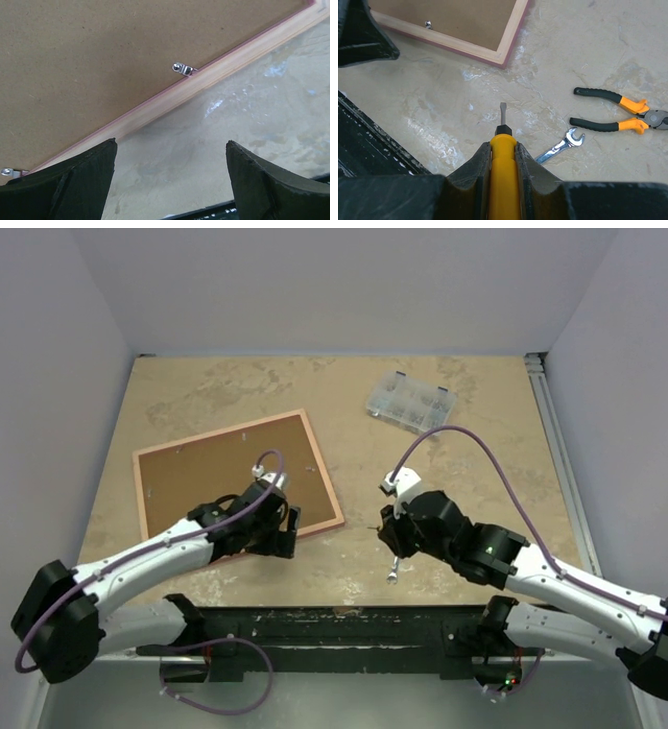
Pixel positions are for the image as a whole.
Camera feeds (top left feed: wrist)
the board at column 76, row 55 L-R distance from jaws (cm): 7.1 to the left
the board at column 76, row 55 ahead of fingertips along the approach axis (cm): 4.9
